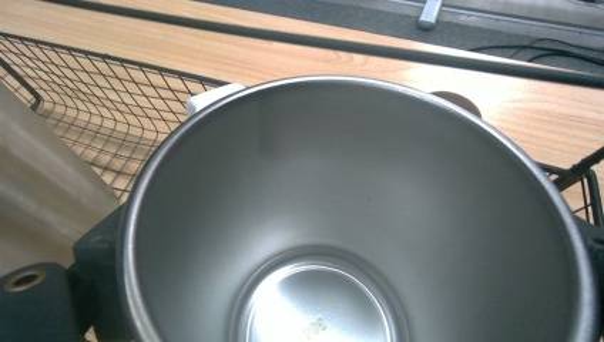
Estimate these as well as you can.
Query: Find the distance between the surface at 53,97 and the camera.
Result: 27.7 cm
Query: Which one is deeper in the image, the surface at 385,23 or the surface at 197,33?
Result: the surface at 385,23
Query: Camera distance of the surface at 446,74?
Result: 26.8 cm
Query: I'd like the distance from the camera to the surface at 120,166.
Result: 23.1 cm
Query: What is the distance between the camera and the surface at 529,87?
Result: 25.5 cm
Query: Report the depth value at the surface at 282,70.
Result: 28.2 cm
